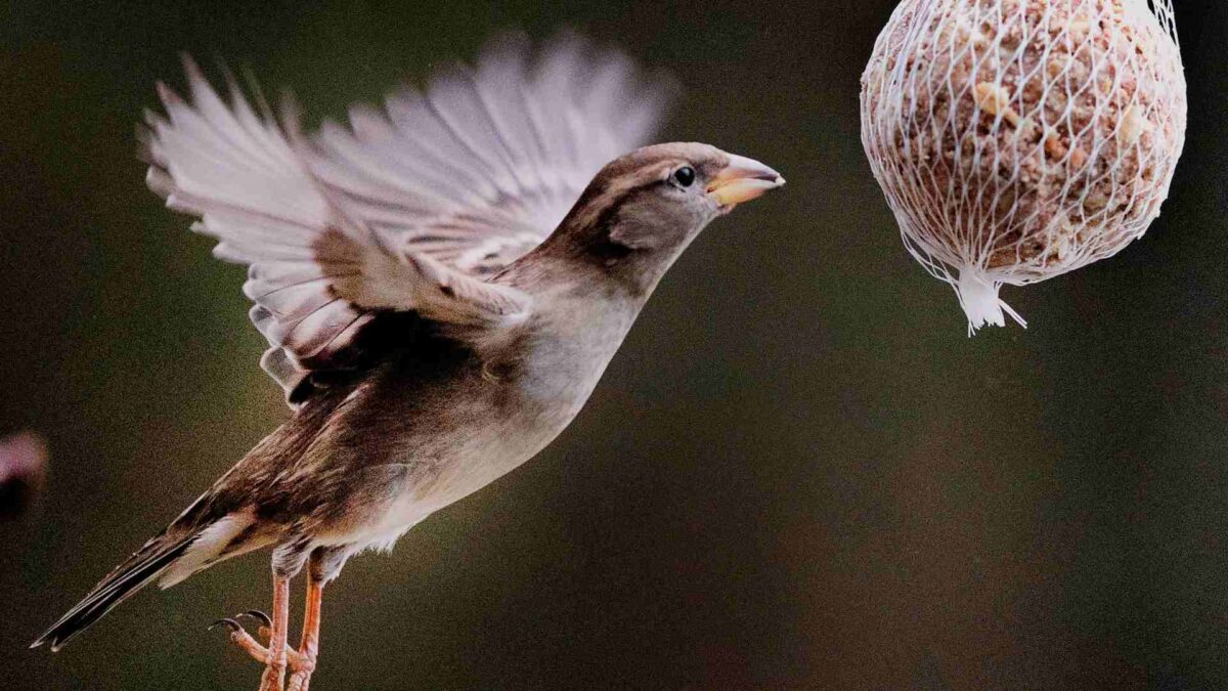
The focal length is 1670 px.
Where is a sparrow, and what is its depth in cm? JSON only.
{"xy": [413, 299], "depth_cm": 26.9}
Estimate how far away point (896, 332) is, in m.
0.324
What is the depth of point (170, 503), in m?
0.279
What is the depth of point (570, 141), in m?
0.298
